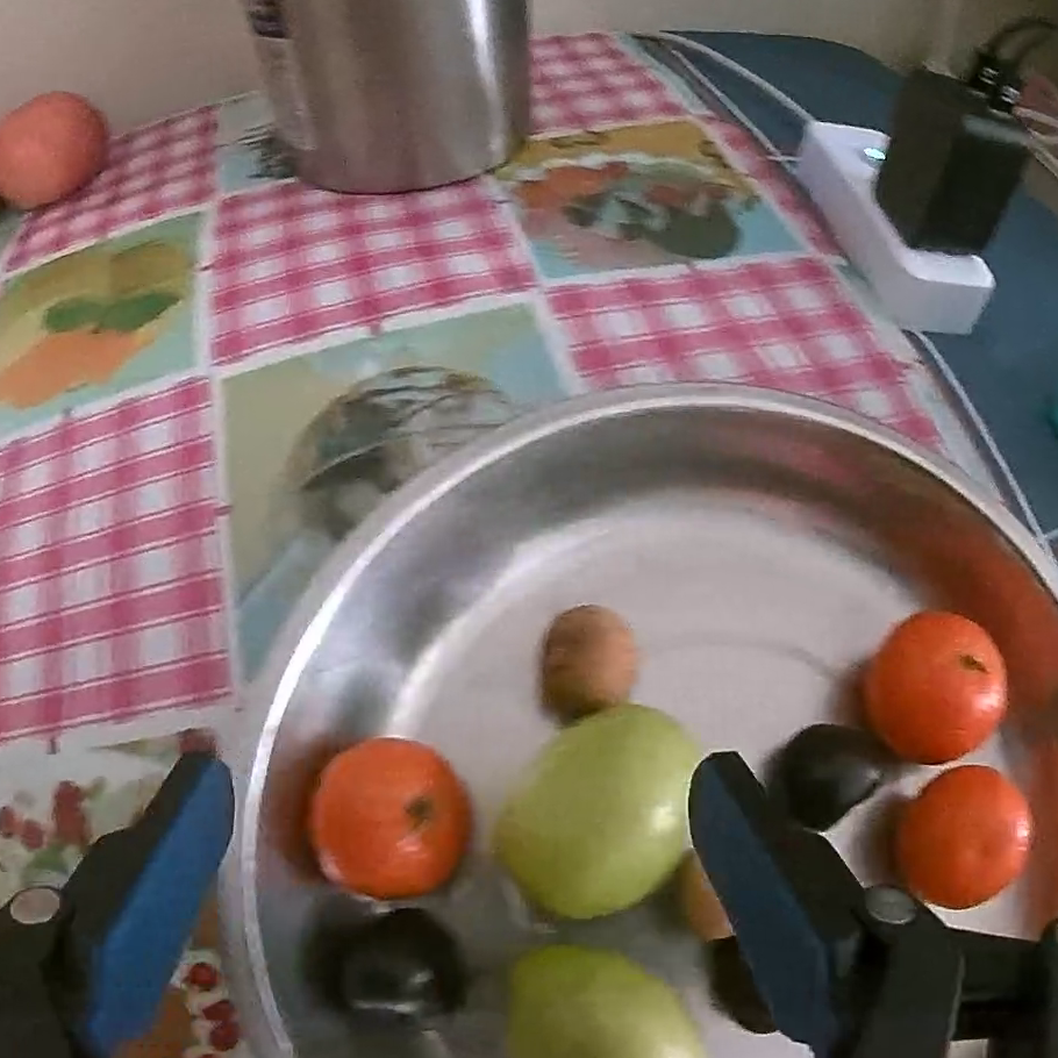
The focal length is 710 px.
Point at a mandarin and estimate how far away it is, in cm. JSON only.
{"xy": [391, 816], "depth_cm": 14.4}
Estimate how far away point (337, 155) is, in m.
0.27
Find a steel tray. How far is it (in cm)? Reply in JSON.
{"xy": [693, 409], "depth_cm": 18.1}
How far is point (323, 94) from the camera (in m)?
0.24
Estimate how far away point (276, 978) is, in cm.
13.1
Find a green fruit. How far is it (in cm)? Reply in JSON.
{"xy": [600, 816], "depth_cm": 13.7}
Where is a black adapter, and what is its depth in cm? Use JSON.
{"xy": [943, 171], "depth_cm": 17.7}
